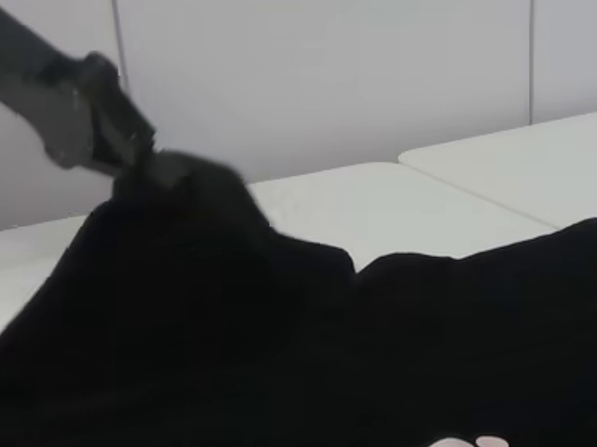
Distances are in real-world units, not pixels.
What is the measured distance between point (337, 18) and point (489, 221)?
0.259 meters

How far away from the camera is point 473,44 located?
34.57 inches

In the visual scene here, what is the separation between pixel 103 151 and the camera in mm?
567

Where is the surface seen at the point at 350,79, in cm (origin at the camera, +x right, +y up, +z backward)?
(4.6, 12.9, -84.6)

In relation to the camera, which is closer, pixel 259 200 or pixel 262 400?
pixel 262 400

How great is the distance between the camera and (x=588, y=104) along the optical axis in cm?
94.6

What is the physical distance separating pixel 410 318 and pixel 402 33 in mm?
403

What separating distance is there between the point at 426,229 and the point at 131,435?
295mm

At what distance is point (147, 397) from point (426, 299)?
16.8 centimetres

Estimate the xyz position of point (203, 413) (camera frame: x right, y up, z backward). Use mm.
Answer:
(-42, -85, -435)

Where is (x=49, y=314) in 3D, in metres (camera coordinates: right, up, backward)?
(-0.128, -0.047, -0.510)

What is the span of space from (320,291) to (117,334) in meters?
0.115

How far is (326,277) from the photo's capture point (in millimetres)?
558

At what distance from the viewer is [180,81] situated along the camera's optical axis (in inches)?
31.30

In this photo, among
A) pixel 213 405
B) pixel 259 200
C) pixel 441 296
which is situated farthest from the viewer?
pixel 259 200

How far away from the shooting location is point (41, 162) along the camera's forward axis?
0.773 metres

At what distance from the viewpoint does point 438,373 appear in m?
0.456

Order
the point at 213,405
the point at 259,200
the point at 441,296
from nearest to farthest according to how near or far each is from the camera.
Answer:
the point at 213,405 → the point at 441,296 → the point at 259,200

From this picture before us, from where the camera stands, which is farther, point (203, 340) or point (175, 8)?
point (175, 8)

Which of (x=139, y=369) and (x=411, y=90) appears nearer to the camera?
(x=139, y=369)

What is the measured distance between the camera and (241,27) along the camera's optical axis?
0.799 m

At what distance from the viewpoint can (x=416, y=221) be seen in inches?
26.61

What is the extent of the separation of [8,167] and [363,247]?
305 millimetres
